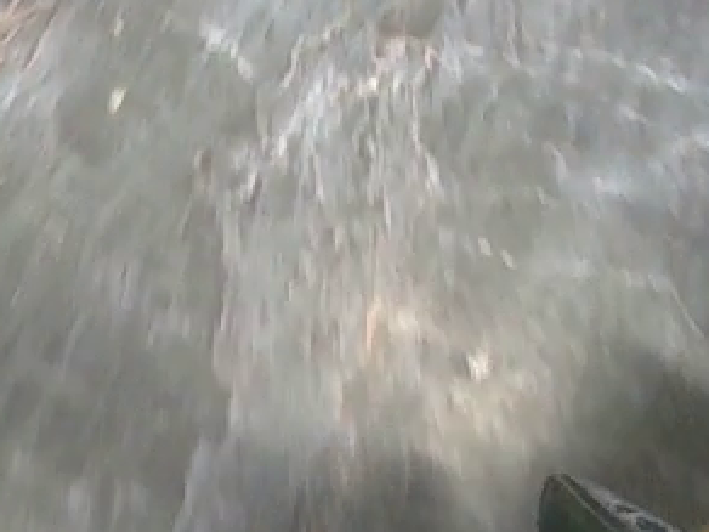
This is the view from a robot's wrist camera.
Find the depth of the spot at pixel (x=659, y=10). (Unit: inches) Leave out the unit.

7.7

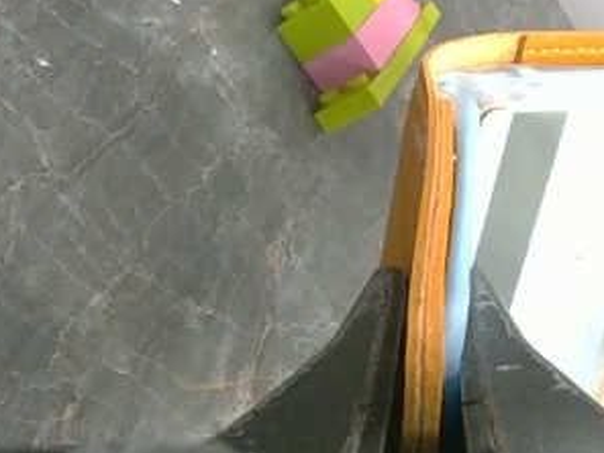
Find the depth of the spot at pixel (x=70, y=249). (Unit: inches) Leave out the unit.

10.9

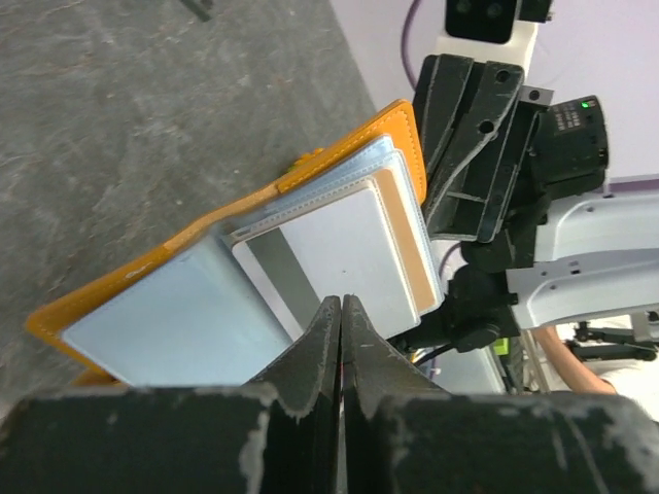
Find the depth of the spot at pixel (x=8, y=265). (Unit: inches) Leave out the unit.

8.1

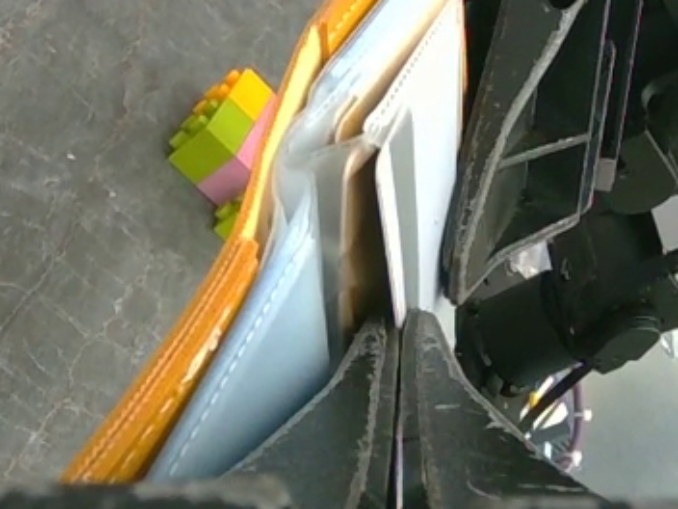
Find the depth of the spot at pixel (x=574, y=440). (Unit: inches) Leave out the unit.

23.0

